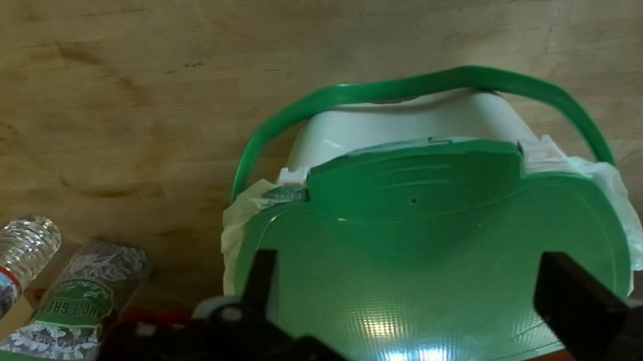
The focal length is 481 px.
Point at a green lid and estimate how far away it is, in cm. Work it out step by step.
Location: (433, 258)
Opposite edges: (235, 284), (625, 236)
Apparent span = sqrt((625 - 235)**2 + (284 - 236)**2) = 393 px
Actual span ~ 23.2 cm
Distance = focal length * actual span / apparent span = 481 * 23.2 / 393 = 28.4 cm
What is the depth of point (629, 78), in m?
0.451
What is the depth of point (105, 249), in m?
0.604
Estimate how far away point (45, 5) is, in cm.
45.3
